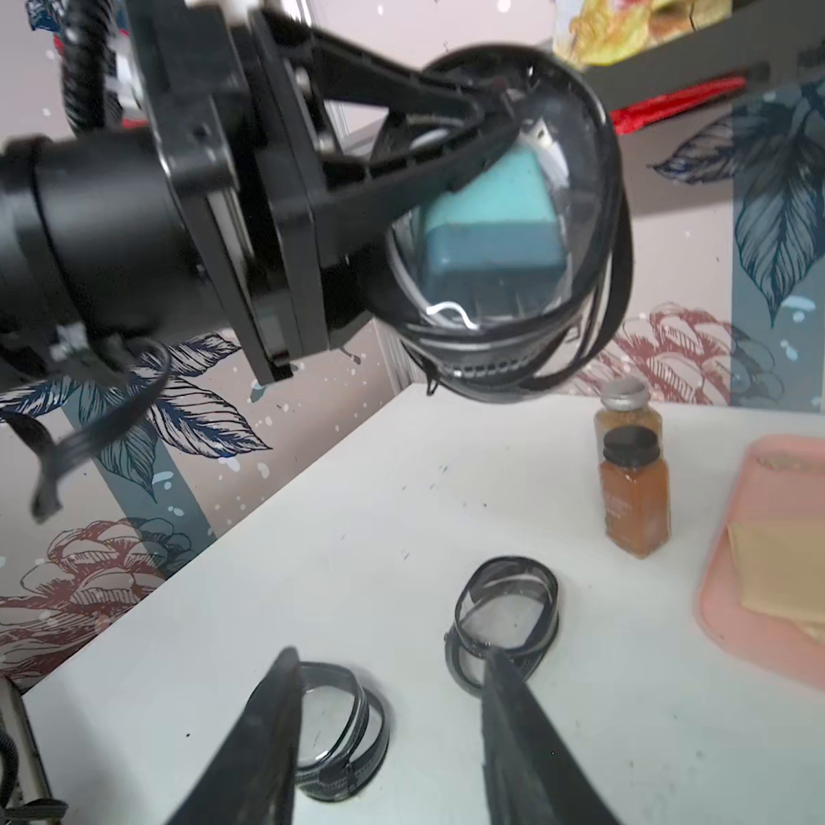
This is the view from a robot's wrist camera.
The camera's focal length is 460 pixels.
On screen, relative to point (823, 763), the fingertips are higher.
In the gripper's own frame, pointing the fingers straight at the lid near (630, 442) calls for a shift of 203 mm to the right and 113 mm down.
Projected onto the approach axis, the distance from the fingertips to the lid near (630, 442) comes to 280 mm.
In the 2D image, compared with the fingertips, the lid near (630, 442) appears higher.
